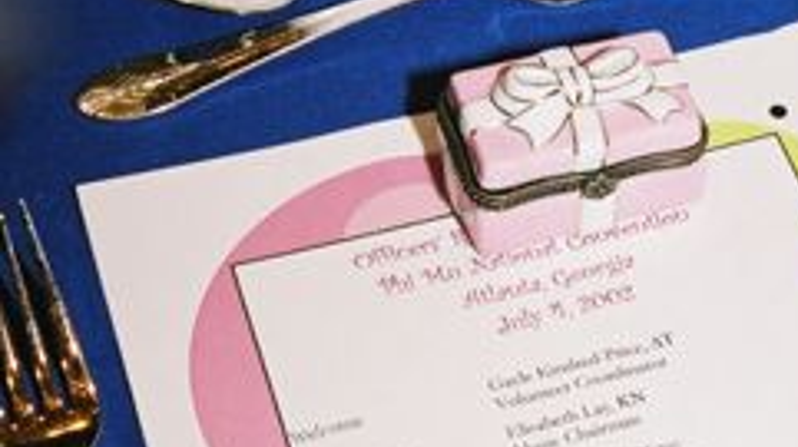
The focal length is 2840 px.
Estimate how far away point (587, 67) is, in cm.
74.7
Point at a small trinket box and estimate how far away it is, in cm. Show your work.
Pixel: (571, 140)
Endpoints: (448, 173), (697, 107)
Size in the image = √((697 - 448)² + (173 - 107)²) = 258 px
Physical size ≈ 6.7 cm
Distance = focal length · physical size / size in the image = 2840 · 6.7 / 258 = 73.8 cm
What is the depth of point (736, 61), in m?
0.809
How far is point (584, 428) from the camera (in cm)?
73.7
